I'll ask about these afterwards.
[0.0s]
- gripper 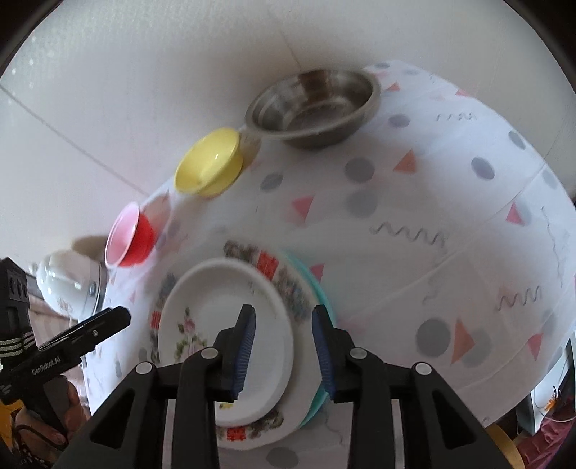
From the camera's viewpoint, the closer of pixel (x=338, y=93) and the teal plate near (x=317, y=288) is the teal plate near (x=317, y=288).
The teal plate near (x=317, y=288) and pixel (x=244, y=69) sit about 35.3 cm from each other.
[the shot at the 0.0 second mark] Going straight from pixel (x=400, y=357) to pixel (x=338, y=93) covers 33.4 cm.
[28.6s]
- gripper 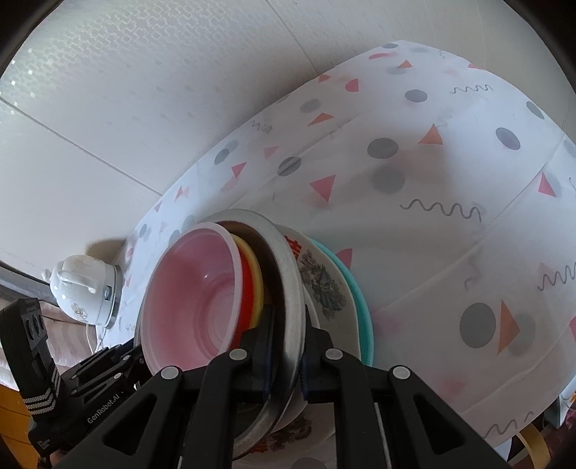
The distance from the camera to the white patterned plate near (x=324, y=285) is 13.3 cm.
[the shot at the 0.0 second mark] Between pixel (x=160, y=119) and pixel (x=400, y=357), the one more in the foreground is pixel (x=400, y=357).
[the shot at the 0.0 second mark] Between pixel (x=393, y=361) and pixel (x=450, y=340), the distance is 5.1 cm.
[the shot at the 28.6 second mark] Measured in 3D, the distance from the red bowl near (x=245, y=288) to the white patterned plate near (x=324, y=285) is 5.0 cm.
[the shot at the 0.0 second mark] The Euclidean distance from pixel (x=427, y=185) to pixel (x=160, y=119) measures 39.5 cm.
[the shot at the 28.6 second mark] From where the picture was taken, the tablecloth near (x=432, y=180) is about 14.6 cm away.
